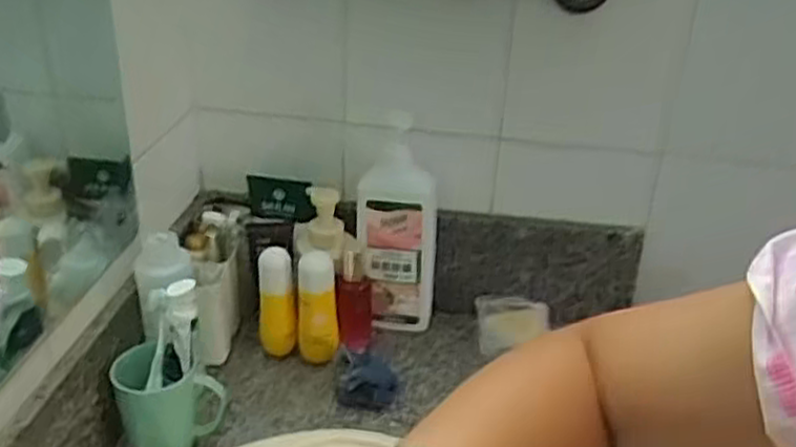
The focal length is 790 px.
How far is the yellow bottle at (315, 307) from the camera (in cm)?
96.1
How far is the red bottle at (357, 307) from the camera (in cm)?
98.3
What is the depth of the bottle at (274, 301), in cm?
97.6
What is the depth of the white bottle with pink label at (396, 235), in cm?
100.9
